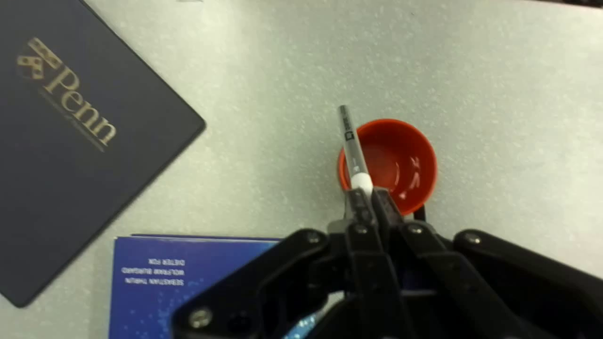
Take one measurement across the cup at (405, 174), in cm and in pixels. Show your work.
Physical span: about 8.7 cm
Opposite edges: (388, 118), (416, 210)
Span in pixels = sqrt((416 - 388)^2 + (210 - 118)^2) = 96 px
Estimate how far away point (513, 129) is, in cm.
39.8
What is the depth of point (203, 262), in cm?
35.7
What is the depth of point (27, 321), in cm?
38.8
